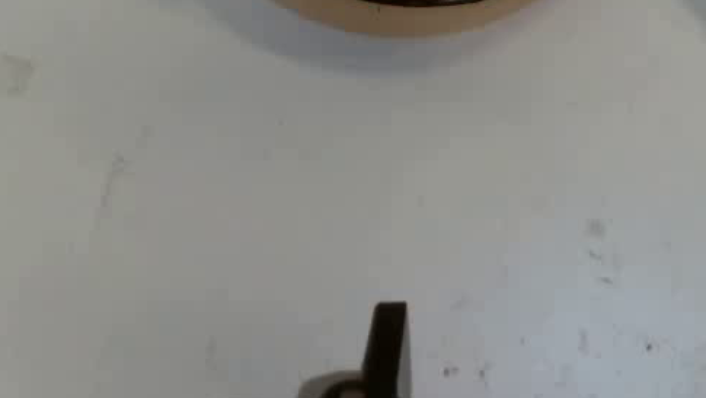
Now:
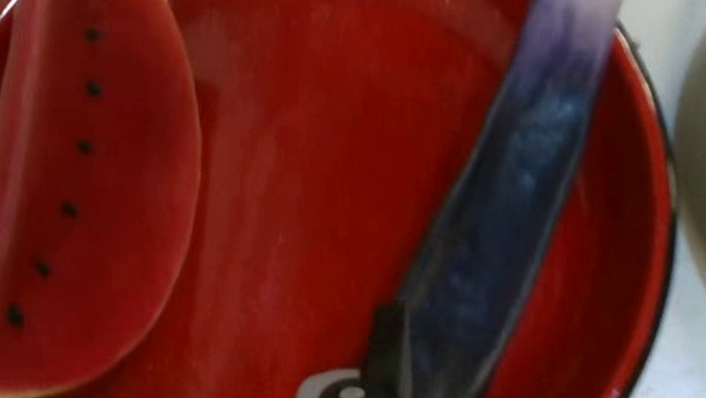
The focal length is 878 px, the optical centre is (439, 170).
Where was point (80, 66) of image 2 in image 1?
out of view
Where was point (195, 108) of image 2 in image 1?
out of view
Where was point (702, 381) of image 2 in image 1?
out of view
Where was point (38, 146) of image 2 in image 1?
out of view
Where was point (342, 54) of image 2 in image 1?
out of view
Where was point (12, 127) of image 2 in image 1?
out of view
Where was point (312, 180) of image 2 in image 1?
out of view
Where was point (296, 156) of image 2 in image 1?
out of view
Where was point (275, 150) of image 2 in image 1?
out of view
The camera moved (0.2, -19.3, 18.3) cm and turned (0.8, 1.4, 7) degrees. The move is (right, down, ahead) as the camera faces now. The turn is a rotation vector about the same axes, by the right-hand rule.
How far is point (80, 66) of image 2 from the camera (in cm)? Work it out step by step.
Match in image 1: out of view, so can't triangulate
Depth ≈ 26.2 cm
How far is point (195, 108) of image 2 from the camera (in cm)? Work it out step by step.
Match in image 1: out of view, so can't triangulate
Depth ≈ 31.1 cm
